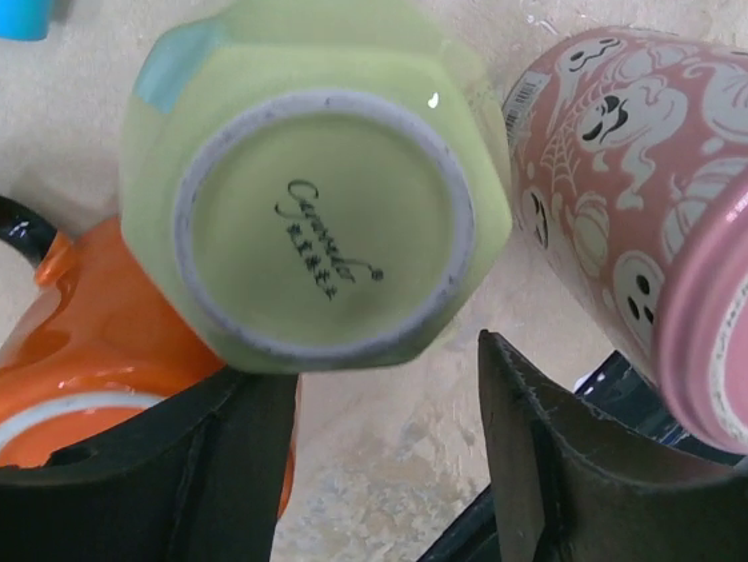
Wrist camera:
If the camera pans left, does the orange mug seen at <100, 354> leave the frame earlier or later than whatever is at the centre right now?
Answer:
Later
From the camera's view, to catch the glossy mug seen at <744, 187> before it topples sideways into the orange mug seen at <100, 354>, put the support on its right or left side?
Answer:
Left
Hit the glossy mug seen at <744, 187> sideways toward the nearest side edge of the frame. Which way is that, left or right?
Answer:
Right
